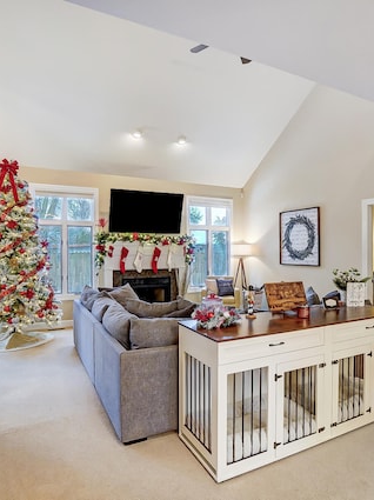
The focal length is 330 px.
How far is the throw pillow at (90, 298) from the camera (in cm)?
424.0
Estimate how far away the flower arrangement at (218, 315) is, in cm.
228.1
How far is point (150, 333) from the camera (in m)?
2.55
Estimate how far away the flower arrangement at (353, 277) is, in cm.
320.5
